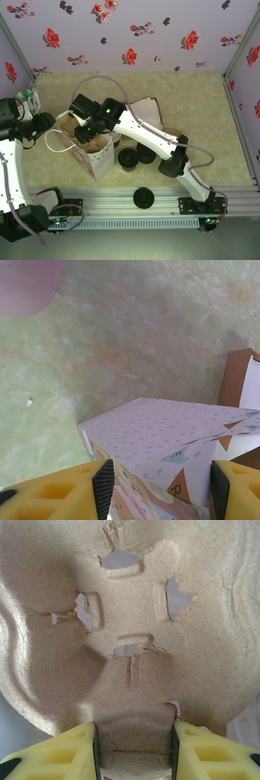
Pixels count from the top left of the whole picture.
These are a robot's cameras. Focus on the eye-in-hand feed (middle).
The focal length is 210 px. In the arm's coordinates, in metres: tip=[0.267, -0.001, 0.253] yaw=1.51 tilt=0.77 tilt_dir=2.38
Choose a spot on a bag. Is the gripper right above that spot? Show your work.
Bag: at (164, 433)
Going straight down, the gripper lands at: (72, 417)
Gap right in the picture ≈ 0.050 m
Gap up in the picture ≈ -0.004 m
Picture right, in the arm's axes = (cos(yaw), sin(yaw)) = (cos(1.51), sin(1.51)) = (0.061, 0.998)
Picture up, in the arm's axes = (-sin(yaw), cos(yaw)) = (-0.998, 0.061)
Move = gap right × picture right + gap up × picture up = 0.050 × (0.061, 0.998) + (-0.004) × (-0.998, 0.061) = (0.007, 0.050) m
Goal = tip + move = (0.267, -0.001) + (0.007, 0.050) = (0.274, 0.049) m
Distance to move = √(0.007² + 0.050²) = 0.050 m
Lined up (within 0.02 m)? 0.050 ≥ 0.02, so no
